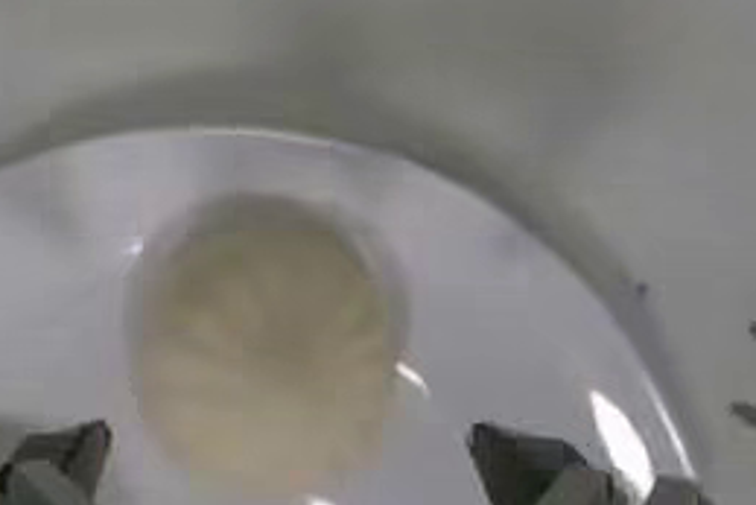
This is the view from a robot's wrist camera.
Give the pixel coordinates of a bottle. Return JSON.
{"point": null}
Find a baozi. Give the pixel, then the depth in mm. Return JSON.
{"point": [267, 345], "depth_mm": 307}
